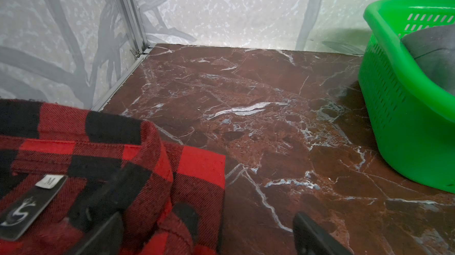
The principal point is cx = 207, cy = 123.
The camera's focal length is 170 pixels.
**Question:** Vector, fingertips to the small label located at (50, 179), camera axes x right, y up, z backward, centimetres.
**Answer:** (-10.2, 1.7, -1.9)

